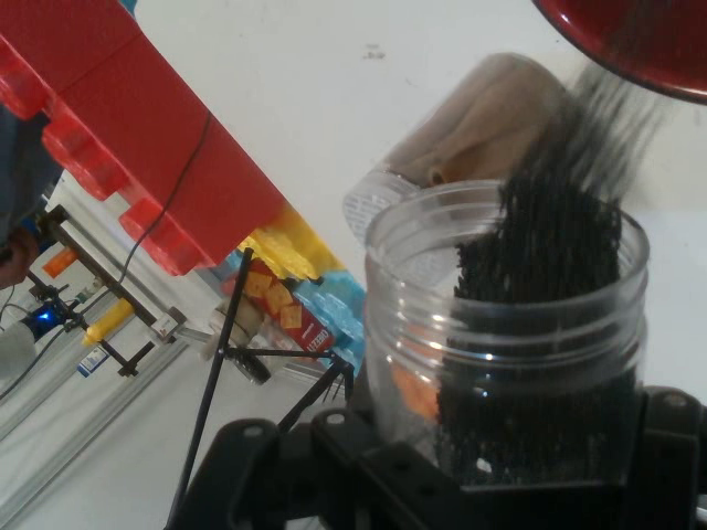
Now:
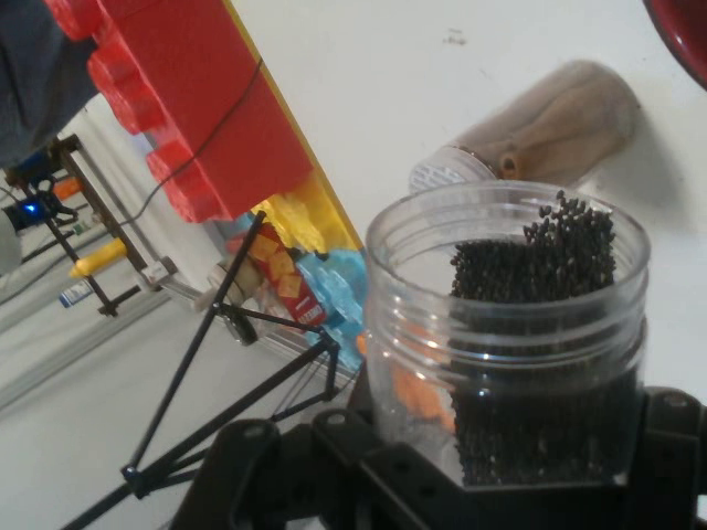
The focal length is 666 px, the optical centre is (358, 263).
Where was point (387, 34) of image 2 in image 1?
[310, 61]
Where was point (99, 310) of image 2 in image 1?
[120, 372]
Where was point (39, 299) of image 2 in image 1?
[59, 374]
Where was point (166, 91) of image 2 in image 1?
[123, 152]
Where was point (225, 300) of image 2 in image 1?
[231, 344]
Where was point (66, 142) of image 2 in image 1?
[54, 214]
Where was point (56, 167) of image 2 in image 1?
[48, 242]
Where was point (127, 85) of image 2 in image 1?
[84, 154]
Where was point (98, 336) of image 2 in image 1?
[125, 396]
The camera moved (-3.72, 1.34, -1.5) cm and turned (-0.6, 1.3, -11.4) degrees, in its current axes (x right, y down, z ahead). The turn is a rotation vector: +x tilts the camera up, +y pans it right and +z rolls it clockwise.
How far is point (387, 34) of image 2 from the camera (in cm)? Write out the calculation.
Match in image 1: (310, 61)
Lens distortion: small
With the camera's turn undone = (310, 61) rotated by (0.6, -1.3, 11.4) degrees = (336, 46)
Shift in x = 336 - 387 = -51 px
Pixels from centre = 336 - 358 = -22 px
Depth = (focal length * move right - pixels from centre * move ahead) / shift = (666 * (-3.72) - (-22) * (-1.5)) / (-51) = (-2477.52 - 33) / (-51) = -2510.52 / (-51) = 49.2 cm
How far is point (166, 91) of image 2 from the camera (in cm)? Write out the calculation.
Match in image 1: (123, 152)
Lens distortion: small
With the camera's turn undone = (123, 152) rotated by (0.6, -1.3, 11.4) degrees = (133, 98)
Shift in x = 133 - 166 = -33 px
Pixels from centre = 133 - 358 = -225 px
Depth = (focal length * move right - pixels from centre * move ahead) / shift = (666 * (-3.72) - (-225) * (-1.5)) / (-33) = (-2477.52 - 337.5) / (-33) = -2815.02 / (-33) = 85.3 cm
